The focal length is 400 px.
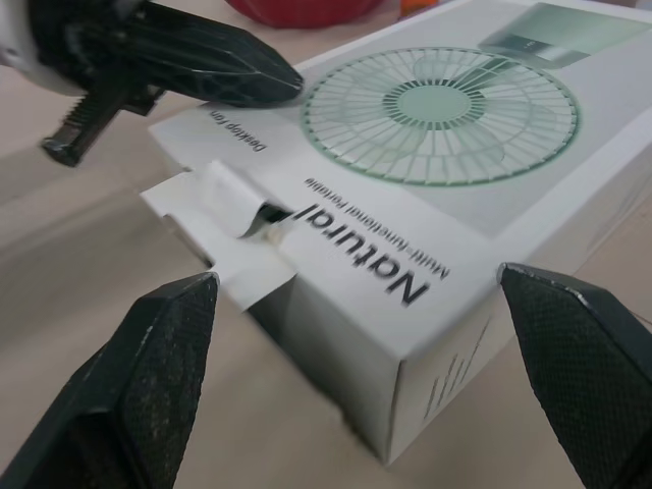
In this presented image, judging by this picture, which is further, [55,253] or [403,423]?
[55,253]

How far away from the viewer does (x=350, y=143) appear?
0.158m

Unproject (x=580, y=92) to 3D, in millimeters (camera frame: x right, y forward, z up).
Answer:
(105, 165, 65)

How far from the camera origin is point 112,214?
0.772 feet

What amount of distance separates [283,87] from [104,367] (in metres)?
0.148

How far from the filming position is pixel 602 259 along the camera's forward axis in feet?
0.606

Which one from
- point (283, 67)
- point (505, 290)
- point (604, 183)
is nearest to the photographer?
point (505, 290)

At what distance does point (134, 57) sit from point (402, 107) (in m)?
0.118

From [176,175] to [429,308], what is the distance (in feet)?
0.363

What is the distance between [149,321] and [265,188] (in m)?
0.083

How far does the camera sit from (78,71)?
7.08 inches

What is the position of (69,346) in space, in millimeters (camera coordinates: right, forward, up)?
(-114, 175, -44)

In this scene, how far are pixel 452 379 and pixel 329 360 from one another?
0.131 ft

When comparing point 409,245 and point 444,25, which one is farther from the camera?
point 444,25

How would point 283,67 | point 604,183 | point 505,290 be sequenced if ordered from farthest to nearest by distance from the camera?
point 283,67, point 604,183, point 505,290

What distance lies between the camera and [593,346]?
0.217 ft

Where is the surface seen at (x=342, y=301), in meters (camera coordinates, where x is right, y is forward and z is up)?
(0.004, 0.107, -0.014)

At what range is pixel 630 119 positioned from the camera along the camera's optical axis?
151mm

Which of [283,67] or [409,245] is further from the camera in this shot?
[283,67]

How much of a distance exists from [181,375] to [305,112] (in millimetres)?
133

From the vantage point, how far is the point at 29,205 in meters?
0.247

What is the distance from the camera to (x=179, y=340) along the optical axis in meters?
0.075

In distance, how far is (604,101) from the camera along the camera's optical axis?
0.522ft
